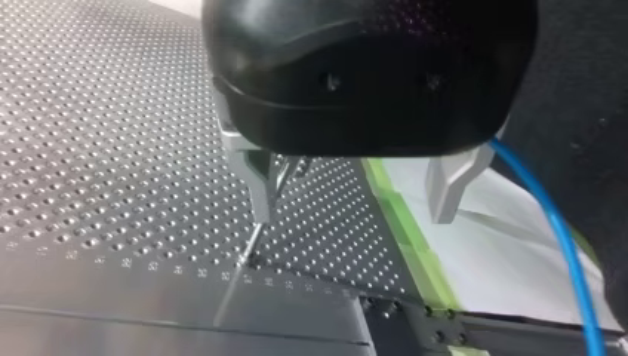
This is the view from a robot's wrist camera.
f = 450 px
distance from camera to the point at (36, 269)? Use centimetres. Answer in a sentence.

The point at (36, 269) has a depth from the camera of 32.4 centimetres.

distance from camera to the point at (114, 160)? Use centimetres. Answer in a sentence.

The point at (114, 160) has a depth from the camera of 45.6 centimetres.

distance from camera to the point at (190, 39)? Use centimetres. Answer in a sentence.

The point at (190, 39) has a depth from the camera of 78.7 centimetres.

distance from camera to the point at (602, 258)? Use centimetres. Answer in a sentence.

The point at (602, 258) has a depth from the camera of 76.0 centimetres.

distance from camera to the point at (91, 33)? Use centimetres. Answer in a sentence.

The point at (91, 33) has a depth from the camera of 65.3 centimetres.

